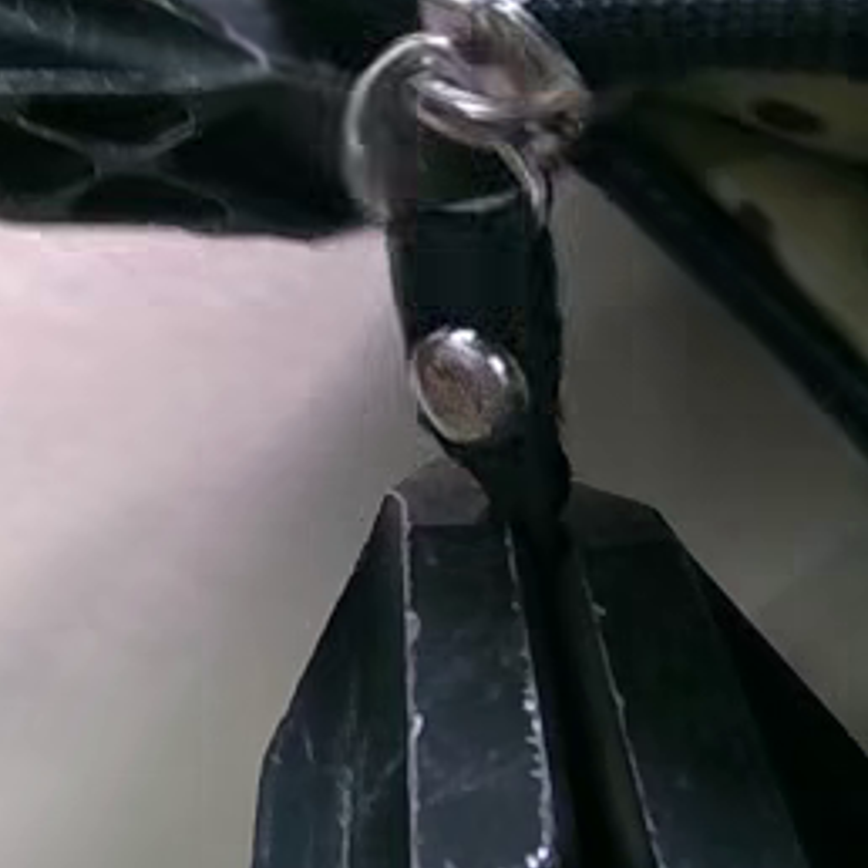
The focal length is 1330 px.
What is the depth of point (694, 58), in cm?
6.7
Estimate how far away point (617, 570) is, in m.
0.074
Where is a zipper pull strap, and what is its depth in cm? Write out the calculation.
Position in the image: (482, 341)
Edges: (466, 209), (511, 529)
Size in the image = sqrt((511 - 466)^2 + (529 - 209)^2) = 323 px
Physical size ≈ 1.9 cm
Depth = focal length * physical size / size in the image = 1330 * 1.9 / 323 = 7.8 cm
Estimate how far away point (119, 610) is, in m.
0.133
